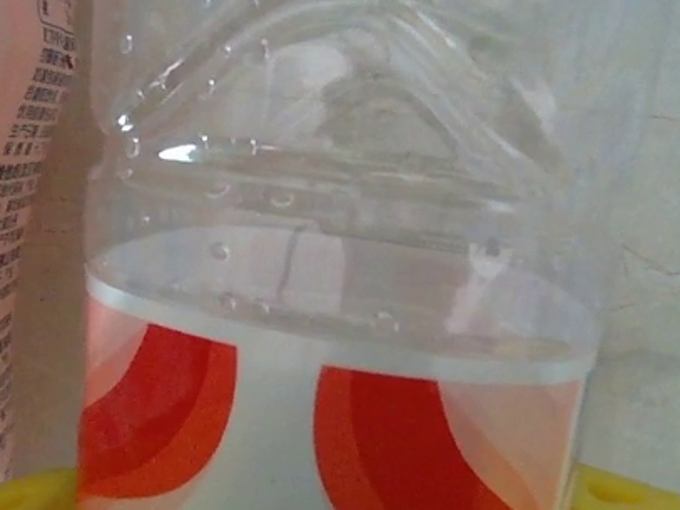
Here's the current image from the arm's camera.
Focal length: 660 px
1. I need to know if the spot at pixel <59, 79> is closer than 0.06 m to the camera.
no
2. I need to know if the spot at pixel <296, 408> is closer than 0.097 m to the camera.
yes
3. I need to know if the spot at pixel <59, 102> is closer than 0.3 m to the camera.
yes
4. I need to know if the spot at pixel <545, 19> is closer than 0.2 m to the camera.
yes
5. I need to know if the spot at pixel <431, 482> is closer than 0.08 m to the camera.
yes
6. I need to know if the spot at pixel <299, 443> is closer than 0.1 m to the camera.
yes
7. Distance between the spot at pixel <630, 469> and the spot at pixel <431, 482> please
Use metres. Number only.
0.072
